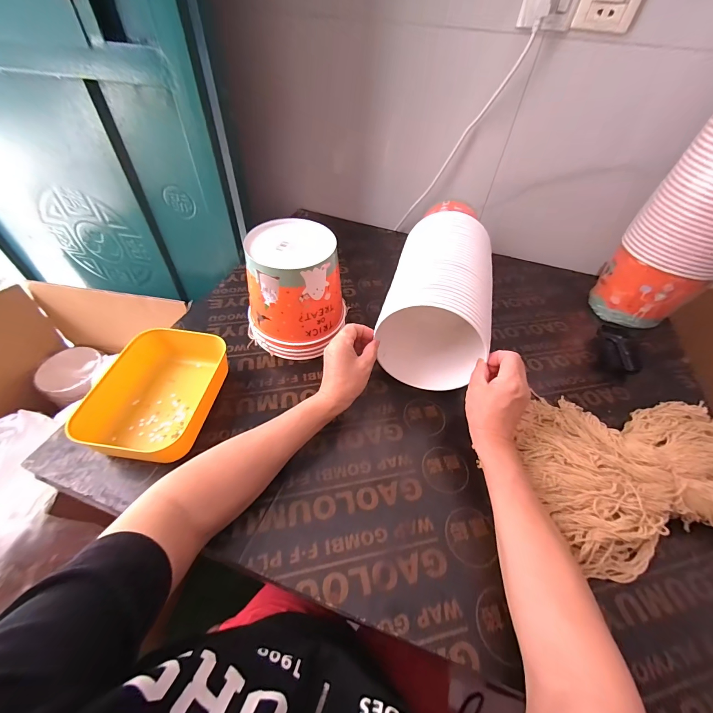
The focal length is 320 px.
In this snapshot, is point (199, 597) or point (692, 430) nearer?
point (692, 430)

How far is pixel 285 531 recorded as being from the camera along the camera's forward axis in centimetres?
37.3

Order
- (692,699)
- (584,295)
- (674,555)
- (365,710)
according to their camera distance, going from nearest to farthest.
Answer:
(365,710), (692,699), (674,555), (584,295)

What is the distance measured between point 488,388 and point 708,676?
333mm

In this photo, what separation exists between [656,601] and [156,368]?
695 millimetres

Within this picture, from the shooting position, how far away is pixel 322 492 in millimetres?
403

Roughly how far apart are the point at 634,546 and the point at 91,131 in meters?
1.053

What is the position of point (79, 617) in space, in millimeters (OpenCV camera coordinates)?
(-177, 166, 203)

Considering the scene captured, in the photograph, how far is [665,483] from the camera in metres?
0.373

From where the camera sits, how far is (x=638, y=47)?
1.756 ft

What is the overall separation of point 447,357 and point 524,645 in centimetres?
37.2

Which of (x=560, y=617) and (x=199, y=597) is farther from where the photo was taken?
(x=199, y=597)

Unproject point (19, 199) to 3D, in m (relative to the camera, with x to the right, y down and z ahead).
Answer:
(-0.828, -0.385, 0.782)

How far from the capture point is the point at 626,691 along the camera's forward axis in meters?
0.234

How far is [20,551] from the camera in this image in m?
0.451

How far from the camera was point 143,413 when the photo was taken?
1.492ft

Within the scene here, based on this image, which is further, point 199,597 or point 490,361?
point 199,597

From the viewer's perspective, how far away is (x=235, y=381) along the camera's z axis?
1.659 ft

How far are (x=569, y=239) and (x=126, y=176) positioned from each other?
97.6 cm

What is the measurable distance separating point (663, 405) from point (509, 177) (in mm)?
549

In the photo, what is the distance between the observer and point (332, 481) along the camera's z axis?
16.22 inches

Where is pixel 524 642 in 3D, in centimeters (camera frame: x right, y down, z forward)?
(15.0, 25.6, 28.4)

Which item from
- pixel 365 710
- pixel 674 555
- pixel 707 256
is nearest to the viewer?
pixel 365 710
